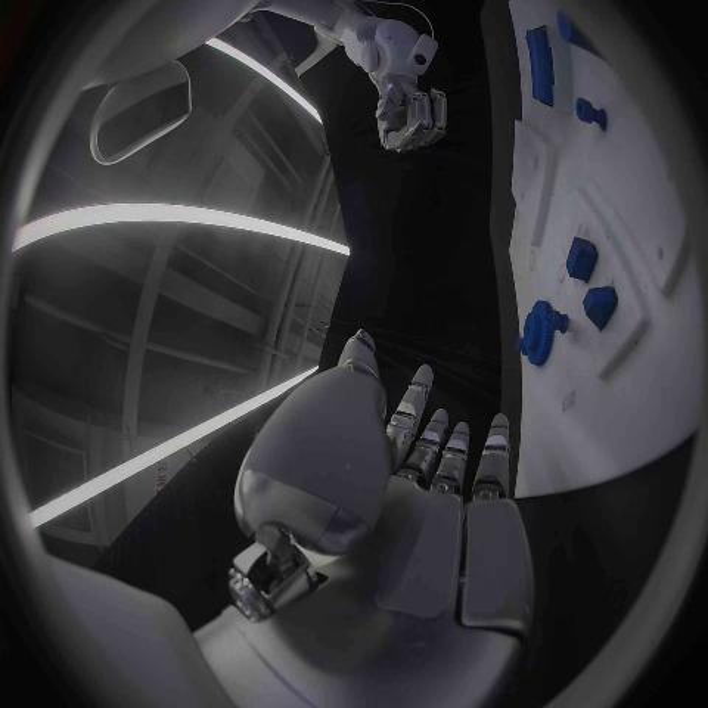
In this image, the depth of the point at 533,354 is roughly 0.164 meters.
